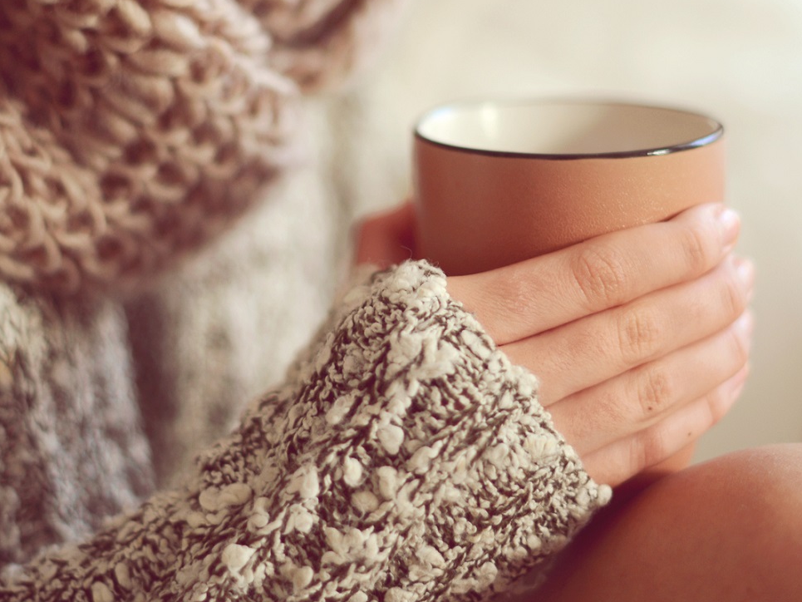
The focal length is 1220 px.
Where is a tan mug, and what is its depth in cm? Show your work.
Pixel: (555, 175)
Edge pixels: (415, 194), (724, 150)
Span in the image = sqrt((724 - 415)**2 + (194 - 150)**2) = 312 px
Actual span ~ 8.4 cm
Distance from the camera = focal length * actual span / span in the image = 1220 * 8.4 / 312 = 32.8 cm
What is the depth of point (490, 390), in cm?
30.0
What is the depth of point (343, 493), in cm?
30.0
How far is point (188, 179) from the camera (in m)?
0.38
